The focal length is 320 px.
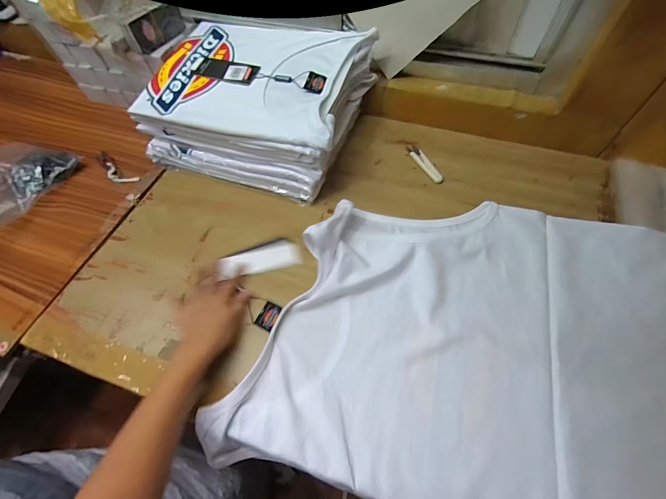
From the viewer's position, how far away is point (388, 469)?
1.160 ft

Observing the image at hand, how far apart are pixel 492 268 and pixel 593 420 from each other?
21.0 centimetres

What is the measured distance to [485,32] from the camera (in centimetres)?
54.5

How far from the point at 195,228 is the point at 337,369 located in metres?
0.324

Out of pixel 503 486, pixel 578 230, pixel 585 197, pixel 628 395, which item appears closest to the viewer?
pixel 503 486

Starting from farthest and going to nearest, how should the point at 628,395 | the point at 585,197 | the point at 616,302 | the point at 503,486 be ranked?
the point at 585,197 → the point at 616,302 → the point at 628,395 → the point at 503,486

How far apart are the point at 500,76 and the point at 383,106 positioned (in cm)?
21.4

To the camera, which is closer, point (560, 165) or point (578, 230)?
point (578, 230)

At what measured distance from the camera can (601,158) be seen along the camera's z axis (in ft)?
1.873

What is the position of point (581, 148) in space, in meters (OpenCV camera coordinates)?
(0.447, -0.183, 0.580)

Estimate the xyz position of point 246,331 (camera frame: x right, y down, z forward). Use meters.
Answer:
(-0.118, 0.111, 0.436)

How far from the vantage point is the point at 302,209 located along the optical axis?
0.549 metres

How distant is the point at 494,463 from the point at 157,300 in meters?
0.476

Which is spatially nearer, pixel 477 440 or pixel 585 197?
pixel 477 440

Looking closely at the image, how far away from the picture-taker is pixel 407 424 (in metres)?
0.376

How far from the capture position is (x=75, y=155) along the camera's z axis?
629 mm

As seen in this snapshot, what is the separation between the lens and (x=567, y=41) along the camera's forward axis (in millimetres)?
506

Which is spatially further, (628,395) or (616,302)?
(616,302)

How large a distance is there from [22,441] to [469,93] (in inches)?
60.12

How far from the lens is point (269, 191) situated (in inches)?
22.14

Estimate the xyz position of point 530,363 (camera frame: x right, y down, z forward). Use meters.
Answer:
(0.249, 0.144, 0.406)

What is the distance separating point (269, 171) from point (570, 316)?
1.587 ft

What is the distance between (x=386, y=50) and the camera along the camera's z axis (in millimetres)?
600
